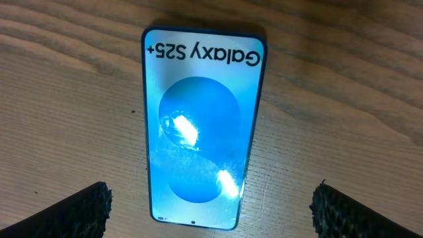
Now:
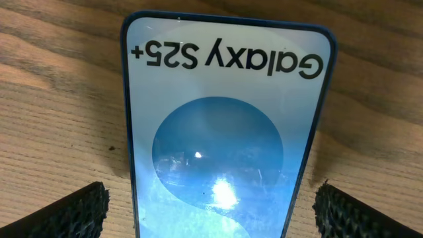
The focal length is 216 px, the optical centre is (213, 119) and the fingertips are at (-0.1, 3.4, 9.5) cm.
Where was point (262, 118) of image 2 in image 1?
[226, 90]
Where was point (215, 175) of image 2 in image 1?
[198, 129]
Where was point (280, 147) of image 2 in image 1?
[238, 110]
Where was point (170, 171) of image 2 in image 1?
[170, 125]
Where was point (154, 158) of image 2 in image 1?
[160, 117]
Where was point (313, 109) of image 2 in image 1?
[257, 85]
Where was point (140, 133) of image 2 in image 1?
[151, 101]
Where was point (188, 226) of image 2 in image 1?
[182, 165]
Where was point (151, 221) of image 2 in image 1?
[158, 160]
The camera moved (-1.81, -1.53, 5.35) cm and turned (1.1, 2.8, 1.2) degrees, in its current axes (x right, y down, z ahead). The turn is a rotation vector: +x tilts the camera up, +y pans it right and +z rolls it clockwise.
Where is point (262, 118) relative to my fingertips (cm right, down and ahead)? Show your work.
Same point in image 1: (226, 90)
Lens distortion: small
With the camera's turn undone = (226, 90) rotated by (-1.1, -2.8, -1.2) degrees = (215, 94)
Shift in x = 215 − 262 = -47 px
Pixels from centre = 215 − 213 = 2 px
Depth = (focal length × move right − pixels from centre × move ahead) / shift = (216 × (-1.81) − 2 × 5.35) / (-47) = (-390.96 − 10.7) / (-47) = -401.66 / (-47) = 8.5 cm
Right of the camera = (x − centre x) × depth / focal length = (262 − 213) × 8.5 / 216 = 1.9 cm
Down from the camera = (y − centre y) × depth / focal length = (118 − 119) × 8.5 / 216 = 0.0 cm
Offset = (right, down, depth) − fingertips = (1.9, 0.0, 8.5) − (-0.1, 3.4, 9.5) = (2.0, -3.4, -1.0) cm
Would the fingertips close on that exact spot? no
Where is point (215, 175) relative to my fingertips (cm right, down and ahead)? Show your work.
Same point in image 1: (198, 129)
Lens distortion: small
With the camera's turn undone = (198, 129) rotated by (-1.1, -2.8, -1.2) degrees = (188, 134)
Shift in y = 134 − 175 = -41 px
Pixels from centre = 134 − 119 = 15 px
Depth = (focal length × move down − pixels from centre × move ahead) / shift = (216 × (-1.53) − 15 × 5.35) / (-41) = (-330.48 − 80.25) / (-41) = -410.73 / (-41) = 10.0 cm
Right of the camera = (x − centre x) × depth / focal length = (215 − 213) × 10.0 / 216 = 0.1 cm
Down from the camera = (y − centre y) × depth / focal length = (175 − 119) × 10.0 / 216 = 2.6 cm
Offset = (right, down, depth) − fingertips = (0.1, 2.6, 10.0) − (-0.1, 3.4, 9.5) = (0.2, -0.8, 0.5) cm
Would the fingertips close on that exact spot? maybe
